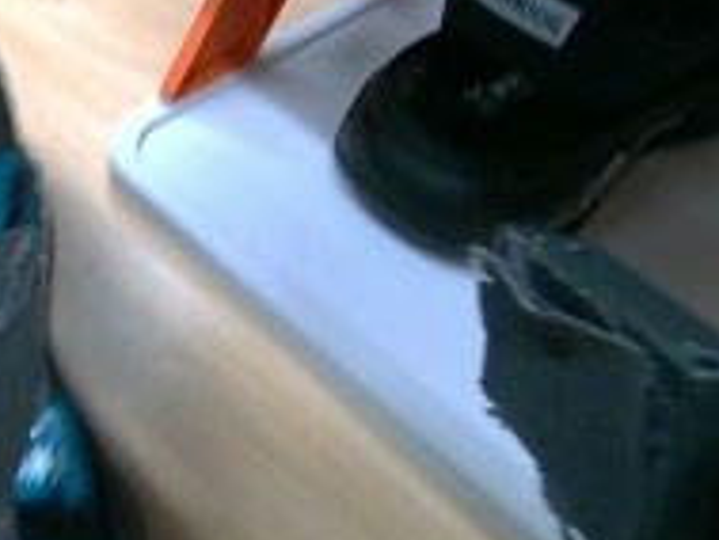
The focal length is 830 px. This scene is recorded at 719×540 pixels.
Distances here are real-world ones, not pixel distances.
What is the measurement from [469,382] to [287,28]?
0.150 meters

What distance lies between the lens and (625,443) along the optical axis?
0.082m

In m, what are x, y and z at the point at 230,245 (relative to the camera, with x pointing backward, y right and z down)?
(-0.231, -0.037, -0.007)

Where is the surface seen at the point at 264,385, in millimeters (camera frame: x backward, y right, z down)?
(-214, -25, 30)

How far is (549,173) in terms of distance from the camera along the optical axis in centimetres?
23.4

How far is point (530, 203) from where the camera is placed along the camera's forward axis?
0.765 feet

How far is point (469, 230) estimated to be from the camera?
0.236 meters

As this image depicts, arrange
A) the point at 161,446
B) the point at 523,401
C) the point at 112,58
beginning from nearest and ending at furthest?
the point at 523,401 < the point at 161,446 < the point at 112,58

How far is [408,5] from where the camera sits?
318 millimetres

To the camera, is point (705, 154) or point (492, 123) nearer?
point (492, 123)

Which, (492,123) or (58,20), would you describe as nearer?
(492,123)

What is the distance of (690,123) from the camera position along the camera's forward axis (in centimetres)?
27.6

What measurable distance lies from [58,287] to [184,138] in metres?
0.064

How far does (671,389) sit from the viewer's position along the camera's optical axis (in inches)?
3.03

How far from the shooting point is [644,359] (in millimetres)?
79

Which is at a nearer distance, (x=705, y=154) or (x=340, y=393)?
(x=340, y=393)

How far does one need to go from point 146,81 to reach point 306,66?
57 mm

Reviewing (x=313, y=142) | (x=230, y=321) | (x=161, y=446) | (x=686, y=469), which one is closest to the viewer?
(x=686, y=469)

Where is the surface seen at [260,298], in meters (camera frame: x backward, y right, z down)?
(-0.223, -0.027, 0.008)

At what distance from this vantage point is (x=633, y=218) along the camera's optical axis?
0.262 metres

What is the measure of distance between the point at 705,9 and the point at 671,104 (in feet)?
0.119

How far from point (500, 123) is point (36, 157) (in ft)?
0.469

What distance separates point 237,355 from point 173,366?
17 millimetres
